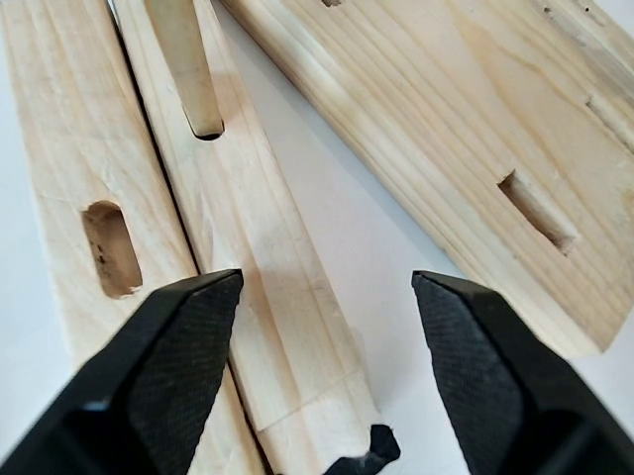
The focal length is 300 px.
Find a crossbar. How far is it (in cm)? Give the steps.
Pixel: (188, 69)
Edge pixels: (170, 72), (206, 60)
Size in the image = √((206 - 170)² + (72 - 60)²) = 38 px
Actual size ≈ 1.1 cm
Distance from the camera = focal length · actual size / size in the image = 300 · 1.1 / 38 = 8.7 cm
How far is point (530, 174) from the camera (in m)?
0.13
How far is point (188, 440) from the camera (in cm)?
6.9
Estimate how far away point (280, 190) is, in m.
0.11
